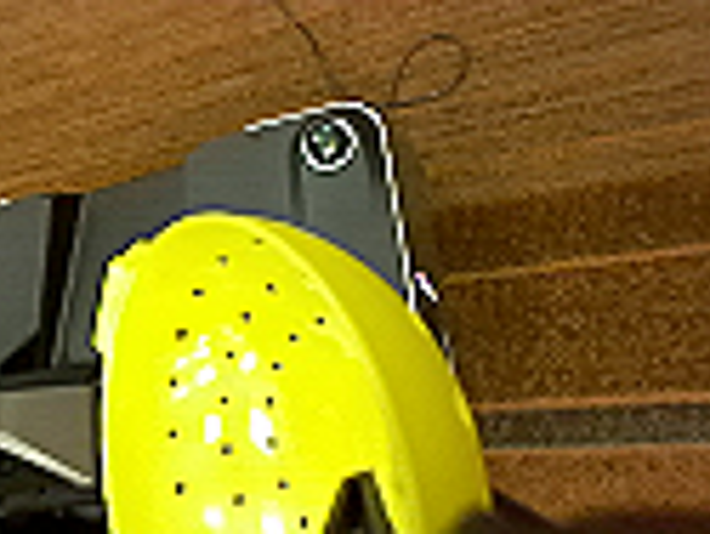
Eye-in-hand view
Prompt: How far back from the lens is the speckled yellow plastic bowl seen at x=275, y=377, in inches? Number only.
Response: 7.5

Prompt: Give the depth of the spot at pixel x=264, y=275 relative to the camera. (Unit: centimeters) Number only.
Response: 18.3

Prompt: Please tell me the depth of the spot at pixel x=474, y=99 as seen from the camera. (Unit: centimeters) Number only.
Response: 76.5

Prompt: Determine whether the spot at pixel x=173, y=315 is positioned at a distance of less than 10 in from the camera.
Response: yes

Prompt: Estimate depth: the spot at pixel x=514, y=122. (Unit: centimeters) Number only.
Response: 74.6

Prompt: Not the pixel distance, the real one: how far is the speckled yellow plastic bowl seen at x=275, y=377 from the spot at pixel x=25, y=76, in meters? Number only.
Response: 1.155

